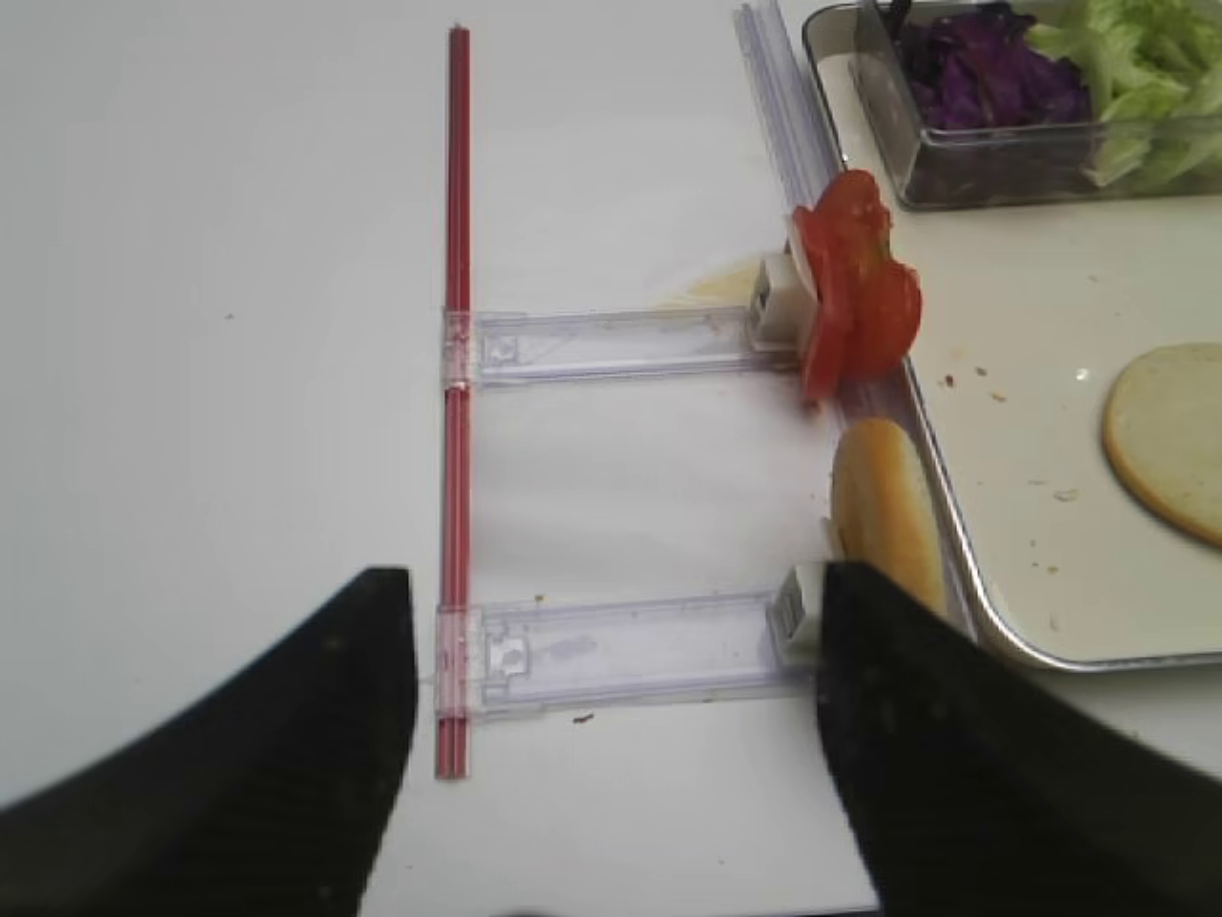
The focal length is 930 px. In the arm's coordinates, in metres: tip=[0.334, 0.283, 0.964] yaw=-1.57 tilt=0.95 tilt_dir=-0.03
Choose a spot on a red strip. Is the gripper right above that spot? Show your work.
Red strip: pixel (455, 514)
Spot straight below the gripper: (585, 866)
Gap right in the picture ≈ -0.051 m
Gap up in the picture ≈ 0.124 m
Picture right, in the arm's axes = (cos(yaw), sin(yaw)) = (cos(-1.57), sin(-1.57)) = (0.001, -1.000)
Picture up, in the arm's axes = (-sin(yaw), cos(yaw)) = (1.000, 0.001)
Move = gap right × picture right + gap up × picture up = -0.051 × (0.001, -1.000) + 0.124 × (1.000, 0.001) = (0.124, 0.051) m
Target = tip + move = (0.334, 0.283) + (0.124, 0.051) = (0.458, 0.334) m
Length of the move = √(0.124² + 0.051²) = 0.134 m
Lined up (within 0.02 m)? 0.134 ≥ 0.02, so no
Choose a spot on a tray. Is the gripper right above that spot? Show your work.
Tray: pixel (1079, 583)
Spot straight below the gripper: (585, 866)
Gap right in the picture ≈ 0.183 m
Gap up in the picture ≈ 0.094 m
Picture right, in the arm's axes = (cos(yaw), sin(yaw)) = (cos(-1.57), sin(-1.57)) = (0.001, -1.000)
Picture up, in the arm's axes = (-sin(yaw), cos(yaw)) = (1.000, 0.001)
Move = gap right × picture right + gap up × picture up = 0.183 × (0.001, -1.000) + 0.094 × (1.000, 0.001) = (0.094, -0.183) m
Target = tip + move = (0.334, 0.283) + (0.094, -0.183) = (0.428, 0.100) m
Length of the move = √(0.094² + (-0.183)²) = 0.206 m
Lined up (within 0.02 m)? 0.206 ≥ 0.02, so no
